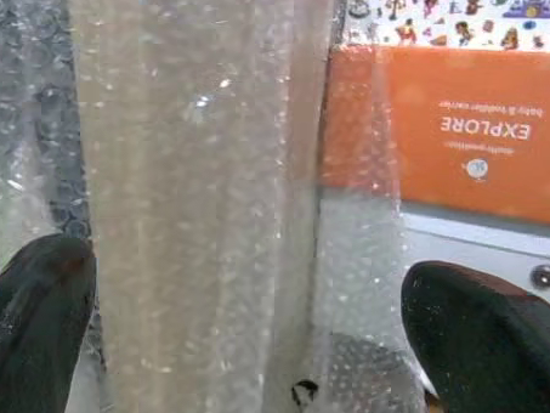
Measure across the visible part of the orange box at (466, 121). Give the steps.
Real size ≈ 13.3 cm
Edge pixels: (463, 209), (470, 50)
Apparent size = √((470 - 463)² + (209 - 50)²) = 159 px
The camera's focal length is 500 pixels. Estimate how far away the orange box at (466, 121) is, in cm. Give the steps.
Distance from the camera = focal length · real size / apparent size = 500 · 13.3 / 159 = 41.8 cm
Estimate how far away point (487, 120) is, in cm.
40.9
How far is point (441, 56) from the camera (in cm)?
41.1
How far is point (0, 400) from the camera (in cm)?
6.1
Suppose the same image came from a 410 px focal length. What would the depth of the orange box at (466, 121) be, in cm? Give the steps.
Distance from the camera = focal length · real size / apparent size = 410 · 13.3 / 159 = 34.3 cm
